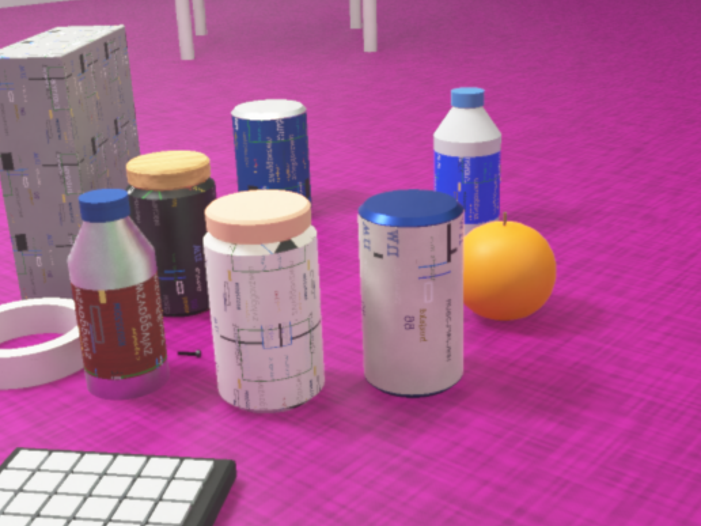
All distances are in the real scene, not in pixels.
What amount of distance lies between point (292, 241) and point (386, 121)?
31.95 inches

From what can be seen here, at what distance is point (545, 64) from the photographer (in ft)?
5.698

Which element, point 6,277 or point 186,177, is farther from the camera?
point 6,277

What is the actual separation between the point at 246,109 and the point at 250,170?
0.197ft

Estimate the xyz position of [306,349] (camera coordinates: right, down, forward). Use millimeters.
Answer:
(-27, 54, 579)

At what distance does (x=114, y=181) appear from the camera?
807 mm

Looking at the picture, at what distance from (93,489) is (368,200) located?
9.25 inches

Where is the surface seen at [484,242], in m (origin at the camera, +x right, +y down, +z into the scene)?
(0.097, -0.015, 0.672)

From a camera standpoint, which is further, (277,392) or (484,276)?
(484,276)

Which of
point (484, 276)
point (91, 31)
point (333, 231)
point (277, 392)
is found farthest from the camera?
point (333, 231)

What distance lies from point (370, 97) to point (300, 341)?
987 millimetres

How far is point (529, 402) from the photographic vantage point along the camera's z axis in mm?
587

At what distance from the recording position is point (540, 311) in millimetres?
713

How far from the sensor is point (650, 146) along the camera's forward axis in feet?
3.805

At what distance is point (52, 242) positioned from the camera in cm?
73.9

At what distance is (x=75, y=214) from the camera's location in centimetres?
72.9

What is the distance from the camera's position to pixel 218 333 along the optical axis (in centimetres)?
57.9

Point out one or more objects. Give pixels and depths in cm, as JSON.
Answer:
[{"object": "jar", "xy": [174, 223], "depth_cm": 69.7}, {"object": "can", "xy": [272, 147], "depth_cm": 90.4}, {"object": "bottle", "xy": [117, 301], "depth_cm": 58.8}]
